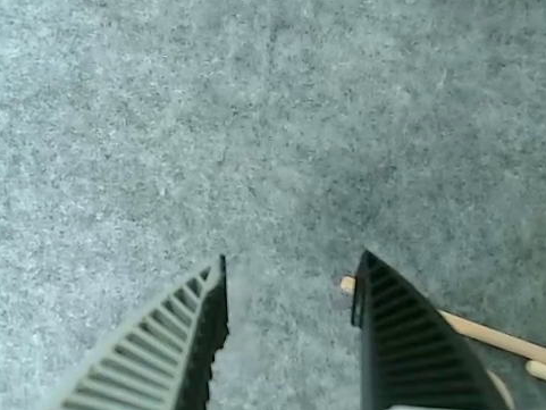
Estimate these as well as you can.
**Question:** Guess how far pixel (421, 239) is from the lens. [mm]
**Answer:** 191

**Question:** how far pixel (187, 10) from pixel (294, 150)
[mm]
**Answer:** 70

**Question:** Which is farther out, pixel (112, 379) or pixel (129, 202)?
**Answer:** pixel (129, 202)

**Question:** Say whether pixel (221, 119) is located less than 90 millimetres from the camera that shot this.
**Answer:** No

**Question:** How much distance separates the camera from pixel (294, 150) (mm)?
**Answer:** 200

